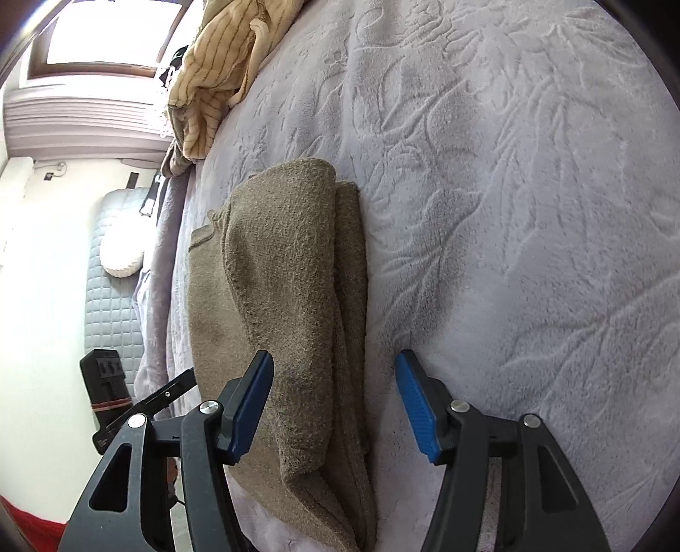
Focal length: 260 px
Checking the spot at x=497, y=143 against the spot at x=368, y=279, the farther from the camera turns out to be the spot at x=368, y=279.
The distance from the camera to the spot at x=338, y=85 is 137 millimetres.
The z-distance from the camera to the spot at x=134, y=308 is 1184 millimetres.
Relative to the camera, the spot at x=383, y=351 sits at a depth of 116 millimetres.
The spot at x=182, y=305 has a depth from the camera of 512 millimetres.
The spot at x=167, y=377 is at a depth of 706 millimetres.
